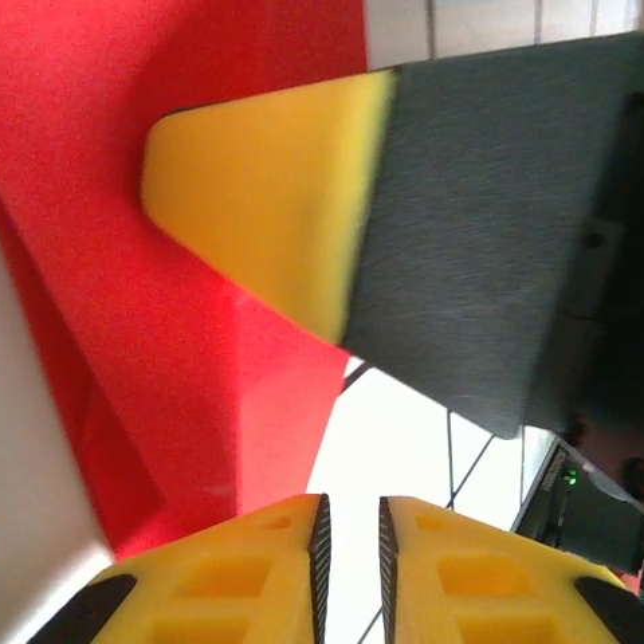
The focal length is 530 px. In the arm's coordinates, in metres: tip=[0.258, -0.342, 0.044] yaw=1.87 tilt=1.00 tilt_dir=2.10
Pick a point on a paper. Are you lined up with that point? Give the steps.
Paper: pixel (122, 267)
Where the gripper would land if lowered straight down: (220, 463)
Offset right in the picture ≈ -0.018 m
Offset up in the picture ≈ 0.044 m
Picture right, in the arm's axes = (cos(yaw), sin(yaw)) = (cos(1.87), sin(1.87)) = (-0.295, 0.956)
Picture up, in the arm's axes = (-sin(yaw), cos(yaw)) = (-0.956, -0.295)
Move = offset right × picture right + offset up × picture up = -0.018 × (-0.295, 0.956) + 0.044 × (-0.956, -0.295) = (-0.037, -0.030) m
New position = tip + move = (0.258, -0.342) + (-0.037, -0.030) = (0.221, -0.372) m
Length of the move = √((-0.037)² + (-0.030)²) = 0.048 m
Lined up (within 0.02 m)? 0.048 ≥ 0.02, so no
